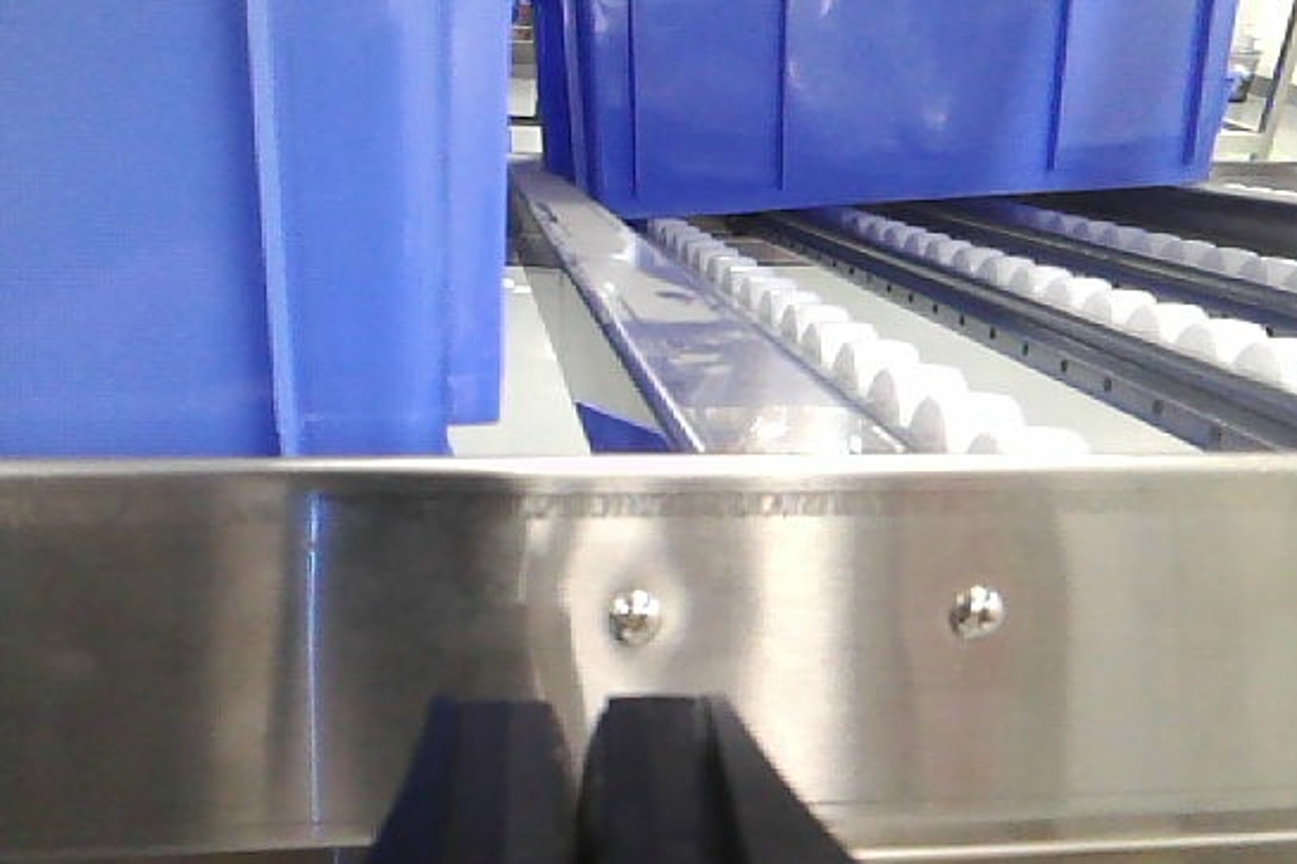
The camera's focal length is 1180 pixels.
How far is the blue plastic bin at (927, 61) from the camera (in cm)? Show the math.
True span ~ 45.2 cm
Endpoints: (540, 81), (1227, 47)
Span in the image = sqrt((1227 - 540)**2 + (81 - 47)**2) = 688 px
Depth = focal length * true span / span in the image = 1180 * 45.2 / 688 = 77.5 cm
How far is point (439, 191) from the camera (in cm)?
21.9
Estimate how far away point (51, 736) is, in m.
0.198
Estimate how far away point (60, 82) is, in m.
0.196
